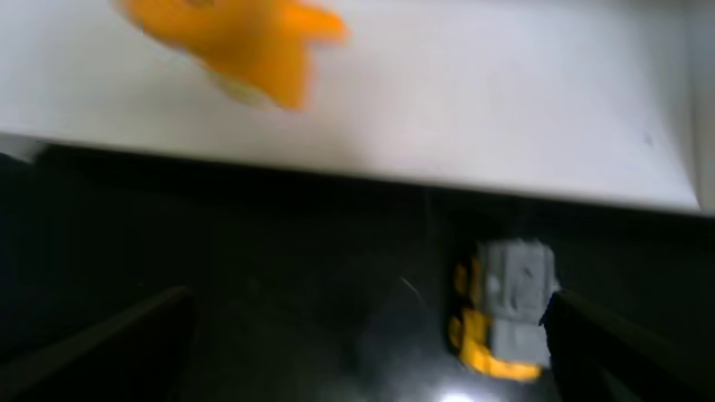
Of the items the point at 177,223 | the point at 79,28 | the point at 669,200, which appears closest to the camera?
the point at 669,200

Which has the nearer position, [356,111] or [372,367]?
[356,111]

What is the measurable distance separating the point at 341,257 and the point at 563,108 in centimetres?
19.5

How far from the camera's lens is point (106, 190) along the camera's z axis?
1.051 feet

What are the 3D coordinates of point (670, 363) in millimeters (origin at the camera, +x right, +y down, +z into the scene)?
(57, 29, 63)

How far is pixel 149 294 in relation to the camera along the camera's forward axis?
300 mm

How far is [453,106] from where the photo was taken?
0.233 meters

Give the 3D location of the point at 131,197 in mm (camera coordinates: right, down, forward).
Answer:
(-193, -4, 319)

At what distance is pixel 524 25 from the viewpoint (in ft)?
0.804

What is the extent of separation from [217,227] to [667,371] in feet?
0.992

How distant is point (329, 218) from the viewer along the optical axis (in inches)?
12.34

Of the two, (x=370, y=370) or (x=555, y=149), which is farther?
(x=370, y=370)

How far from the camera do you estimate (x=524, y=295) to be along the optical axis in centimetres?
22.5

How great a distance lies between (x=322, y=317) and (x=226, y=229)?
11.1cm

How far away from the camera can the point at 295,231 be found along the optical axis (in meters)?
0.311

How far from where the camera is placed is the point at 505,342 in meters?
0.225

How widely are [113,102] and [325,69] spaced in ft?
0.465

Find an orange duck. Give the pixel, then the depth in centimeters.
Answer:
[240,39], 16.8 centimeters
